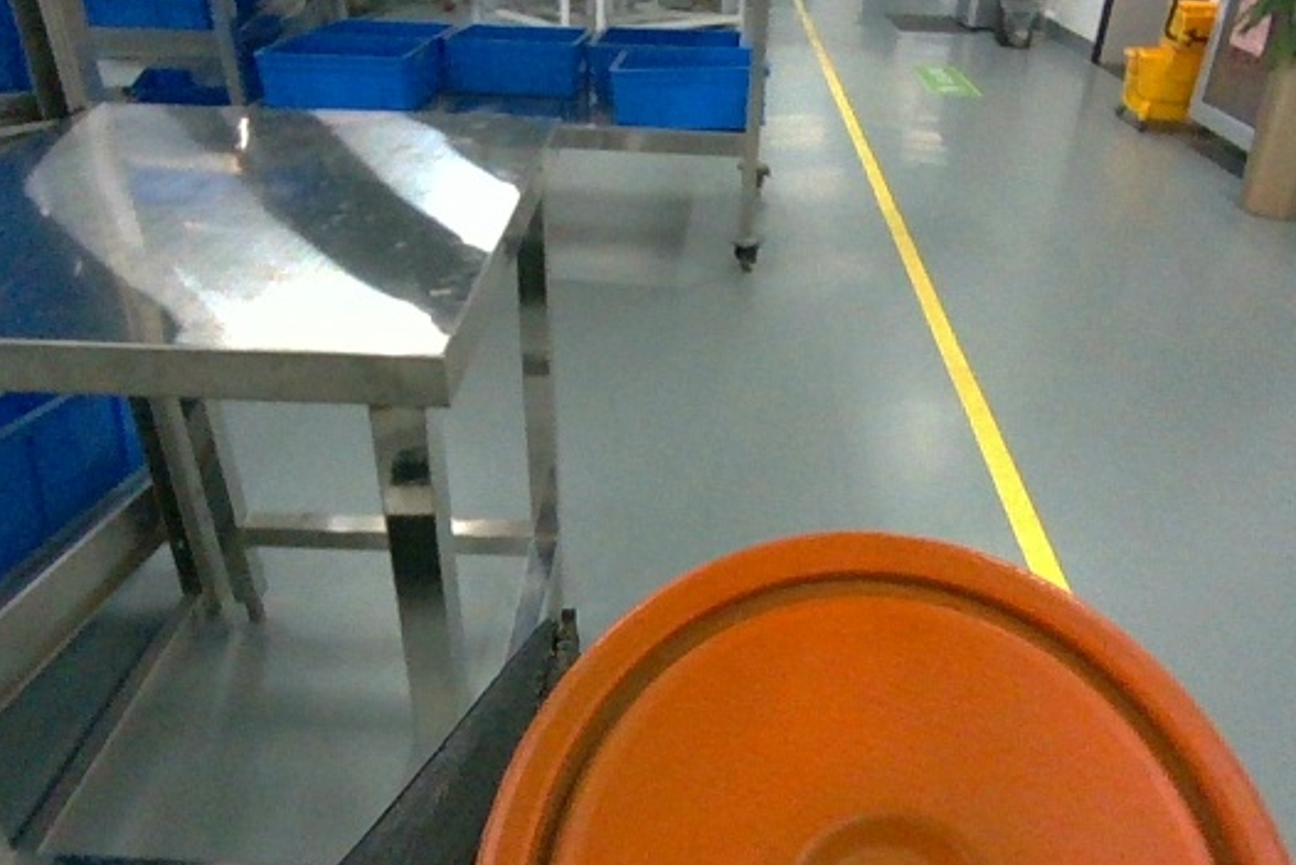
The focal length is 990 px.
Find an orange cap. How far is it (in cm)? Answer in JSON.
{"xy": [893, 799], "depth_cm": 6.5}
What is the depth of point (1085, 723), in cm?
6.5
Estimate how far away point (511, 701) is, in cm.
7.8
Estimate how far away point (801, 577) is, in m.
0.069
